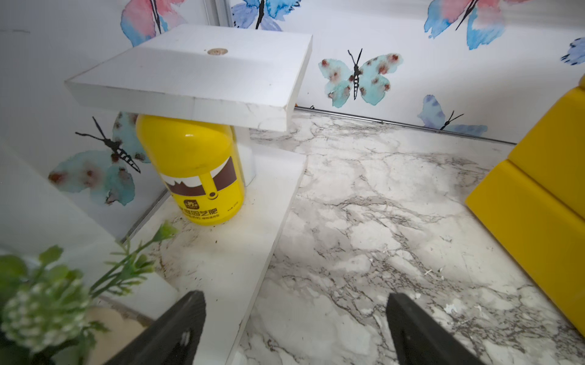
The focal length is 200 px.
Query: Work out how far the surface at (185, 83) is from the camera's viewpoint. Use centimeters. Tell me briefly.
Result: Depth: 13.7 cm.
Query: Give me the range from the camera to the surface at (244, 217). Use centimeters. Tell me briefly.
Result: 23.8 cm.
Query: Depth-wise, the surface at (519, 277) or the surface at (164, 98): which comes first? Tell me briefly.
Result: The surface at (164, 98) is in front.
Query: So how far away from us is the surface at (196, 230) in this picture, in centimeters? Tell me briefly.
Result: I'd say 23.0 cm.
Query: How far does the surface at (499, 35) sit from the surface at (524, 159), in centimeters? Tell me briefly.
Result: I'd say 24.2 cm.
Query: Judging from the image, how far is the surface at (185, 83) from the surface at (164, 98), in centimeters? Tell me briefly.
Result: About 1.7 cm.
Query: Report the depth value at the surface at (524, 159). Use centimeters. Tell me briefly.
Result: Looks like 20.6 cm.
